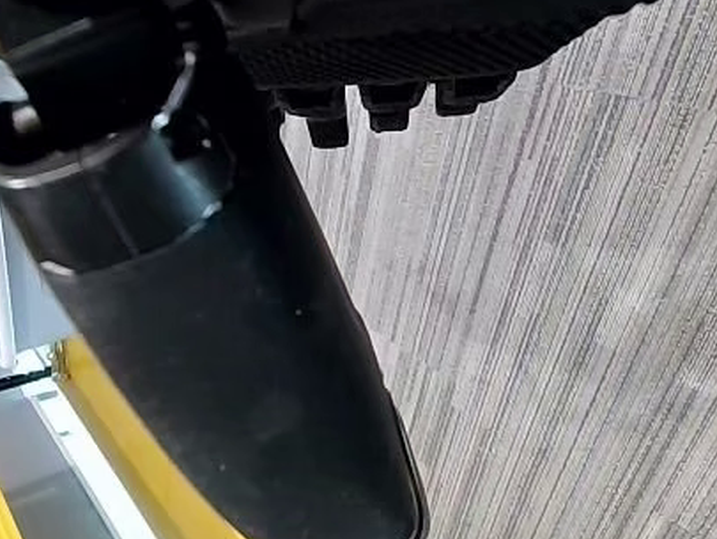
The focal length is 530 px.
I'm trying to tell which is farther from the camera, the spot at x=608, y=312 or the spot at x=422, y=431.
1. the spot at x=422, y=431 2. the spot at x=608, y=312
1.
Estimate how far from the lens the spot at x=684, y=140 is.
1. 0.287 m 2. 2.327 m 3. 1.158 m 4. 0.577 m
4.
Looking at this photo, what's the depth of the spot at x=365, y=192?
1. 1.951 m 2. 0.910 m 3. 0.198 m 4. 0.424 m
2.
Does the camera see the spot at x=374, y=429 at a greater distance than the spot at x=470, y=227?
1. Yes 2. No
2.
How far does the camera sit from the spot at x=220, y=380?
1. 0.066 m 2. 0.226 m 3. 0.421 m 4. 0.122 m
1.
